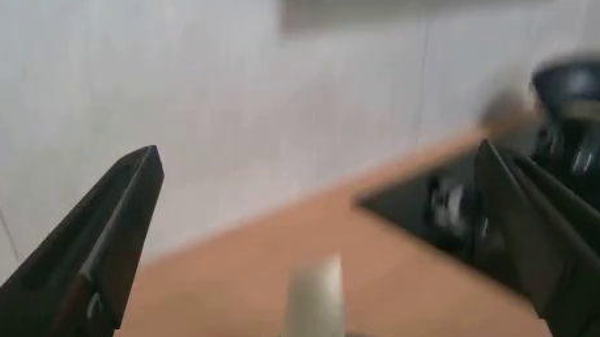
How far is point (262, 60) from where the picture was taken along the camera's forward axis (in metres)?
0.653

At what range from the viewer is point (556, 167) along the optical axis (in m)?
0.771

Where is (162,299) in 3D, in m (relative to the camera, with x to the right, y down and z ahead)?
(-0.181, 0.173, 0.548)

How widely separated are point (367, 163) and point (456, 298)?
15.75 inches

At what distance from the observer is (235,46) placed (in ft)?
2.016

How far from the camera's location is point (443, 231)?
68.1cm

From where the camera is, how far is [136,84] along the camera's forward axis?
54.4 centimetres

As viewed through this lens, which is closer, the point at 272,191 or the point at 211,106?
the point at 211,106

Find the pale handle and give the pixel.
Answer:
[314,320]

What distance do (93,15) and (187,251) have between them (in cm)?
35.0

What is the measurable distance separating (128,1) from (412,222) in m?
0.534

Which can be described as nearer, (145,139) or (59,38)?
(59,38)

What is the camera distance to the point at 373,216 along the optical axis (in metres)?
0.737

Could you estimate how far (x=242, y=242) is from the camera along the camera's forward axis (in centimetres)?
66.7

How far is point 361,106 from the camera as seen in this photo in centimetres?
84.1

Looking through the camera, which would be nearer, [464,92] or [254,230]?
[254,230]

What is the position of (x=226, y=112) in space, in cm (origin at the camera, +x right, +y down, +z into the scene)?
(-11.3, -8.6, 64.7)

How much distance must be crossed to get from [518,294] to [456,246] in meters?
0.121
